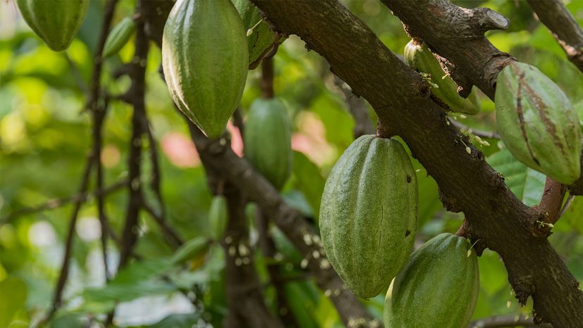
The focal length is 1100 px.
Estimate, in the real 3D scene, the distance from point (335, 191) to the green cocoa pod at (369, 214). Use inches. 1.9 inches
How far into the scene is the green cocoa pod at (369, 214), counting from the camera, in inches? 44.3 inches
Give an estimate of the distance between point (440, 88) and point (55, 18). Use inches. 15.8 inches
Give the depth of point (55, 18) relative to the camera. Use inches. 43.8 inches
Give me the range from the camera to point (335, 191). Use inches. 45.3 inches
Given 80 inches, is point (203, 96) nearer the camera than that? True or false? true
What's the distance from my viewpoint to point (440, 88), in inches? 45.4 inches
